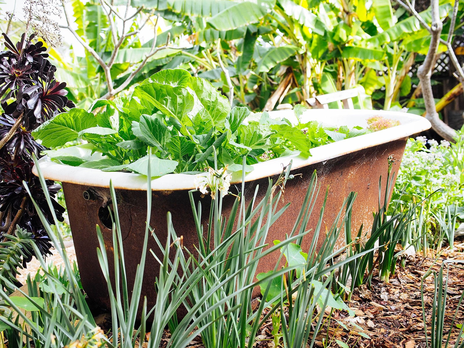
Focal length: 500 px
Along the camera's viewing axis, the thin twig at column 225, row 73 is 2.29 m out.
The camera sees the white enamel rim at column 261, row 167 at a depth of 1.40 m.
